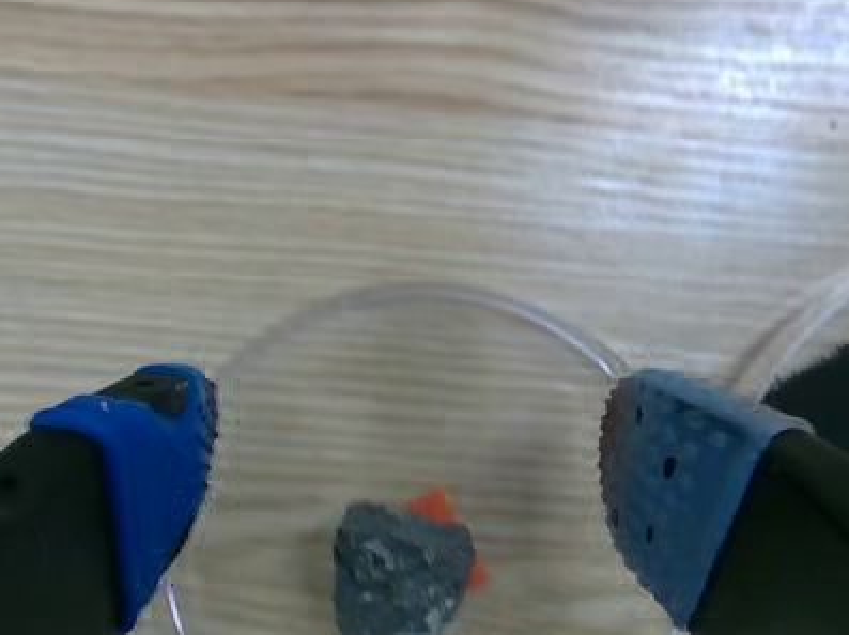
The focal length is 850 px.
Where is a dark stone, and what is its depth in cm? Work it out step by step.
Pixel: (405, 565)
Edge pixels: (337, 569), (459, 599)
Apparent size = sqrt((459 - 337)**2 + (599 - 569)**2) = 126 px
True size ~ 2.0 cm
Depth = focal length * true size / apparent size = 850 * 2.0 / 126 = 13.5 cm
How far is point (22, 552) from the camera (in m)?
0.081
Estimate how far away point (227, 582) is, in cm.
15.6
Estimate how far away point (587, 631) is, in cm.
15.0
